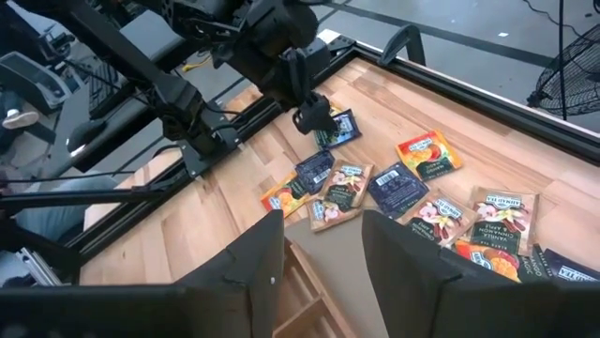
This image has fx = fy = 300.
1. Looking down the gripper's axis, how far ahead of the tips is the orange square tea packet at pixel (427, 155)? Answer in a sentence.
Projected onto the approach axis, the distance from the fingertips to the orange square tea packet at pixel (427, 155) comes to 30.7cm.
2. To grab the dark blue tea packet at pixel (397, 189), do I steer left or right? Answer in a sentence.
To reach the dark blue tea packet at pixel (397, 189), the hand has to go right.
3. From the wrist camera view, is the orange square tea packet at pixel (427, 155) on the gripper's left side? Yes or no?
No
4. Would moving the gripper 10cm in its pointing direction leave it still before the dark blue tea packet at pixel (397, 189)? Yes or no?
Yes
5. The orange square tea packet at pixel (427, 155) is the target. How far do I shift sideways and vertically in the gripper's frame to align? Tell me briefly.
Move the gripper 17.1cm to the right and 7.3cm down.
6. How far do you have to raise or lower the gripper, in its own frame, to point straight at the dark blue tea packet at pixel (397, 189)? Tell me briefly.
Shift 11.0cm down.
